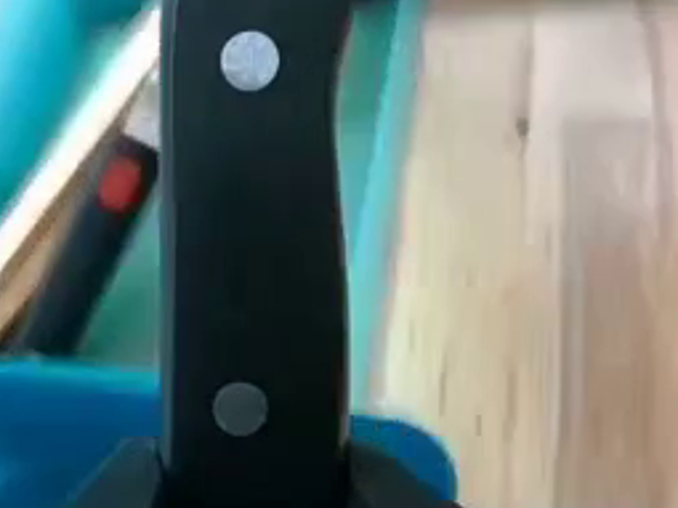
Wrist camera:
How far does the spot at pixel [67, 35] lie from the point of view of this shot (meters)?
Depth: 0.435 meters.
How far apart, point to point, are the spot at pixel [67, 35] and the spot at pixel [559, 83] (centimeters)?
Looks like 23.5 centimeters.
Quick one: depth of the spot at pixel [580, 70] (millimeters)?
Its depth is about 386 millimeters.
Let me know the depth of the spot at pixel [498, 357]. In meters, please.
Estimated at 0.310 meters.
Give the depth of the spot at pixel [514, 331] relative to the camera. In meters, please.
Looks like 0.316 meters.
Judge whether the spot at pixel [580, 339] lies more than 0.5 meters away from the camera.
No.
